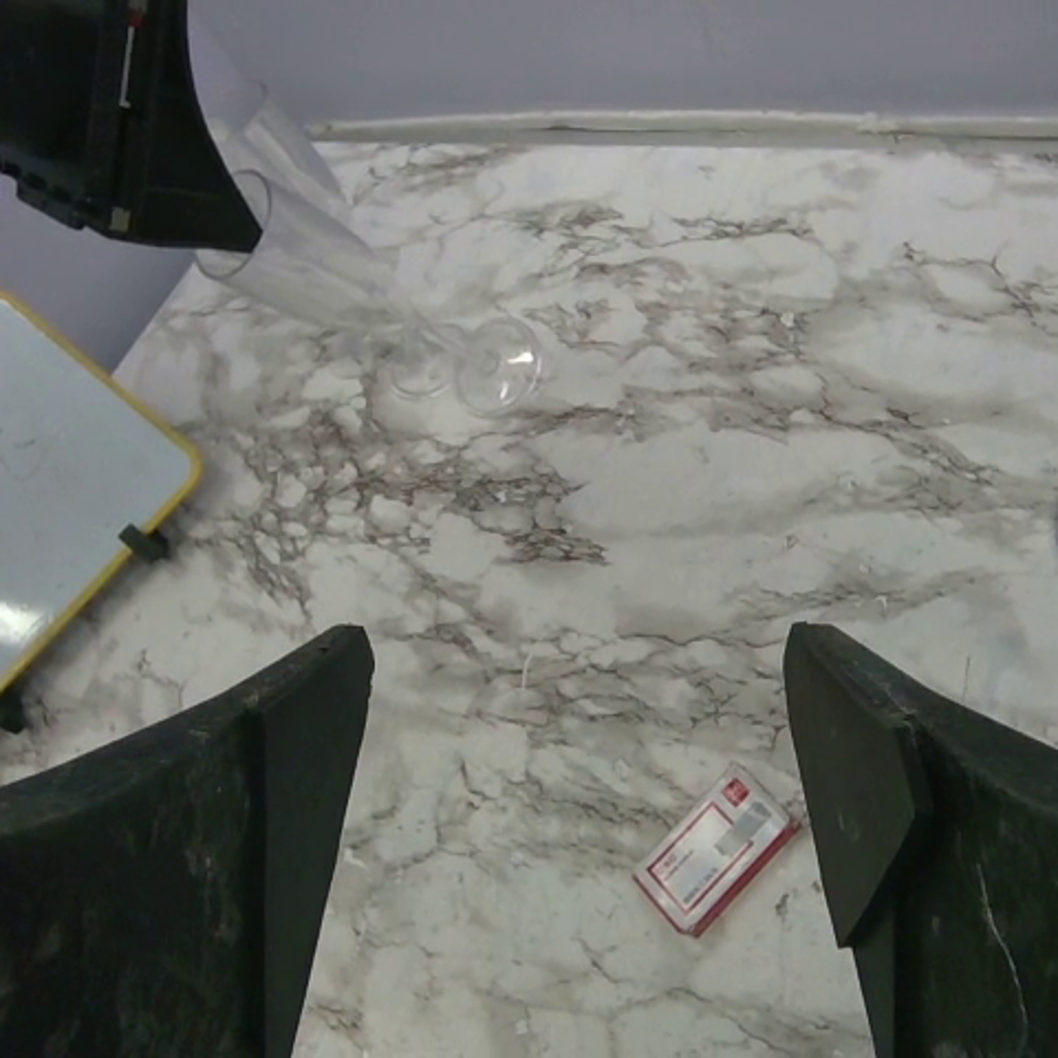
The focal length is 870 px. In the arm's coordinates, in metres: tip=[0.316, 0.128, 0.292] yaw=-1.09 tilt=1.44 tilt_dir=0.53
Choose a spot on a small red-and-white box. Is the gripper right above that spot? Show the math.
Small red-and-white box: pixel (737, 825)
Spot straight below the gripper: (822, 891)
Gap right in the picture ≈ -0.032 m
Gap up in the picture ≈ 0.028 m
Picture right, in the arm's axes = (cos(yaw), sin(yaw)) = (cos(-1.09), sin(-1.09)) = (0.462, -0.887)
Picture up, in the arm's axes = (-sin(yaw), cos(yaw)) = (0.887, 0.462)
Move = gap right × picture right + gap up × picture up = -0.032 × (0.462, -0.887) + 0.028 × (0.887, 0.462) = (0.010, 0.041) m
Target = tip + move = (0.316, 0.128) + (0.010, 0.041) = (0.326, 0.169) m
Length of the move = √(0.010² + 0.041²) = 0.042 m
Lined up (within 0.02 m)? 0.042 ≥ 0.02, so no
